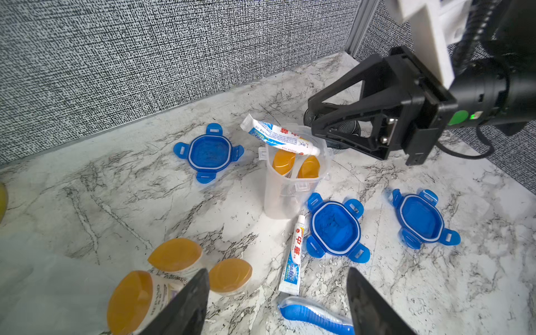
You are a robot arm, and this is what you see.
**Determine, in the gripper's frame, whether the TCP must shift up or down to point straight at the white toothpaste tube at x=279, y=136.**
Up.

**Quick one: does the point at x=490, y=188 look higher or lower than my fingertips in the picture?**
Higher.

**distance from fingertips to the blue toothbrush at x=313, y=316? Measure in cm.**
About 19.7 cm.

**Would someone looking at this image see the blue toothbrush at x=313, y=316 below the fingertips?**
Yes.

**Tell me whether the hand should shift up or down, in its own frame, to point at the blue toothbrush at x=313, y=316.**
Down.

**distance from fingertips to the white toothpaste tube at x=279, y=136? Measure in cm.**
About 14.1 cm.

